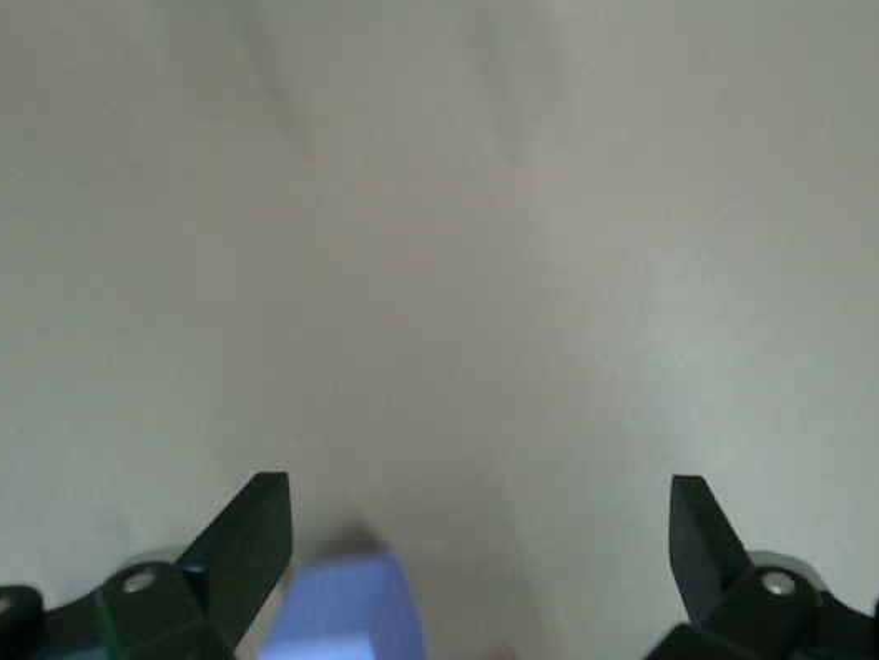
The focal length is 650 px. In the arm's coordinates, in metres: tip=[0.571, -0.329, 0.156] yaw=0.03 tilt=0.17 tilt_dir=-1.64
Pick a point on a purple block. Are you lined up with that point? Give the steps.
Purple block: pixel (346, 609)
Going straight down, the gripper lands at: (504, 310)
Error right in the picture: about -0.083 m
Error up in the picture: about -0.149 m
Picture right, in the arm's axes = (cos(yaw), sin(yaw)) = (cos(0.03), sin(0.03)) = (1.000, 0.030)
Picture up, in the arm's axes = (-sin(yaw), cos(yaw)) = (-0.030, 1.000)
Move = error right * picture right + error up * picture up = -0.083 * (1.000, 0.030) + (-0.149) * (-0.030, 1.000) = (-0.079, -0.151) m
Goal = tip + move = (0.571, -0.329) + (-0.079, -0.151) = (0.492, -0.480) m
Distance to move = sqrt((-0.079)^2 + (-0.151)^2) = 0.170 m
Lined up (within 0.02 m)? 0.170 >= 0.02, so no
